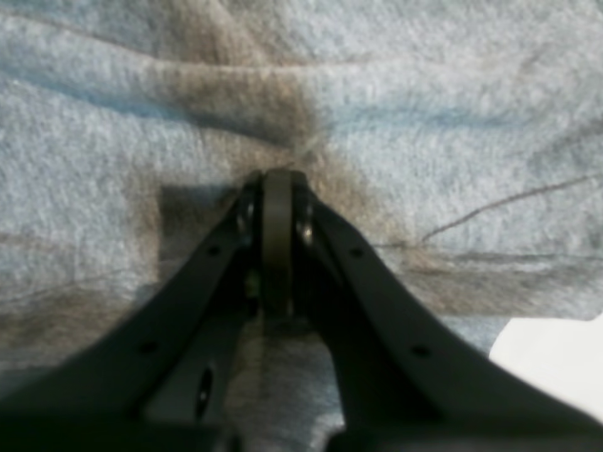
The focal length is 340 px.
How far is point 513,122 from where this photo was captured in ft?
0.384

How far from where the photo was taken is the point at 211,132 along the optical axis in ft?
0.349

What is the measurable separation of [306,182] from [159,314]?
6.1 cm

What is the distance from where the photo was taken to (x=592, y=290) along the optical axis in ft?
0.428

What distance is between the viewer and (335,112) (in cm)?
10.6

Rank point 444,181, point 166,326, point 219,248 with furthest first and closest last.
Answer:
point 444,181, point 219,248, point 166,326

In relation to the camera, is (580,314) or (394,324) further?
(580,314)

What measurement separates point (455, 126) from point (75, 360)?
11.9cm

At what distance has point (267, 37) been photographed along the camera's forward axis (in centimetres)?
10.1

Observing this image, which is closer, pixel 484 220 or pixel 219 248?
pixel 219 248

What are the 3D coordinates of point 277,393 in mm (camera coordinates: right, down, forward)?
(-8, 58, 118)

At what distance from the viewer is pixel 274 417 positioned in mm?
119

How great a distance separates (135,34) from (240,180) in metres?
0.051

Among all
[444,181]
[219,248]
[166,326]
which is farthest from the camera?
[444,181]

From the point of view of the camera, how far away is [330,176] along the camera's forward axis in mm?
115

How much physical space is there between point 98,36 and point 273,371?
0.116 meters

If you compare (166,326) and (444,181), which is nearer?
(166,326)

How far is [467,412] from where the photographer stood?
4.8 cm

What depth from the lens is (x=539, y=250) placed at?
130 millimetres

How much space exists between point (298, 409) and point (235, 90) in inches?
4.22

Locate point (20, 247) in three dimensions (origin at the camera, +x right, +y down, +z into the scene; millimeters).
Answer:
(-89, 7, 104)

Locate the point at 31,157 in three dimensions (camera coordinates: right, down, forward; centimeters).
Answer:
(-8.1, -2.1, 9.9)

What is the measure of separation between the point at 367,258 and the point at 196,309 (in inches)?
1.58
